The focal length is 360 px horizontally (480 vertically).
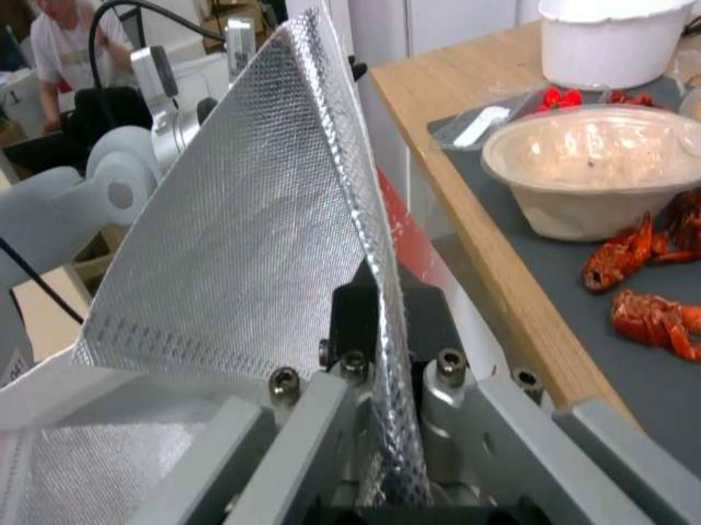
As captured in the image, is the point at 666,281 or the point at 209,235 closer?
the point at 209,235

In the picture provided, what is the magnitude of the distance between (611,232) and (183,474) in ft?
1.304

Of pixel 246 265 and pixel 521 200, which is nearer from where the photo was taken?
pixel 246 265

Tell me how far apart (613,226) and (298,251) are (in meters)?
0.319

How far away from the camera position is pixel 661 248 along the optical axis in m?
0.317

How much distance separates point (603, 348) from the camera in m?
0.282

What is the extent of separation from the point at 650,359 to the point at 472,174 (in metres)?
0.273

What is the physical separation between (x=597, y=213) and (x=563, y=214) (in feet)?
0.091

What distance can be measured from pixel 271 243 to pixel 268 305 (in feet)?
0.077

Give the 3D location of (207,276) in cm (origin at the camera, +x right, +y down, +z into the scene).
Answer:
(-6.9, 0.5, 16.7)

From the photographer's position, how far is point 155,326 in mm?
164

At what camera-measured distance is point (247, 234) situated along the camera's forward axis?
16.7 centimetres

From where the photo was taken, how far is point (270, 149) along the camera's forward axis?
15.9cm

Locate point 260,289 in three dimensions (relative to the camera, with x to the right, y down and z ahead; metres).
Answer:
(-0.045, 0.010, 0.174)

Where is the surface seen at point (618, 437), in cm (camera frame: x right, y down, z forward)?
(5.4, 2.7, 7.1)

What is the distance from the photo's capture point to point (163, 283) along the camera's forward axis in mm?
162

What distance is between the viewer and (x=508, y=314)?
13.04 inches

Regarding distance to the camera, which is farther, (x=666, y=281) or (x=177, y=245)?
(x=666, y=281)

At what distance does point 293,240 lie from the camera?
0.171m

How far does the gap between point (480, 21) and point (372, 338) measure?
1.407 m

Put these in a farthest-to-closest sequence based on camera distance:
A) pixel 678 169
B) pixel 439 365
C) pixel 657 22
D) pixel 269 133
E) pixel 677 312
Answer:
1. pixel 657 22
2. pixel 678 169
3. pixel 677 312
4. pixel 269 133
5. pixel 439 365

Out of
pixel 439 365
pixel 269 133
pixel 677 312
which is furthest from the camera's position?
pixel 677 312

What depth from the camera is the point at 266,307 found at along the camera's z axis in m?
0.176
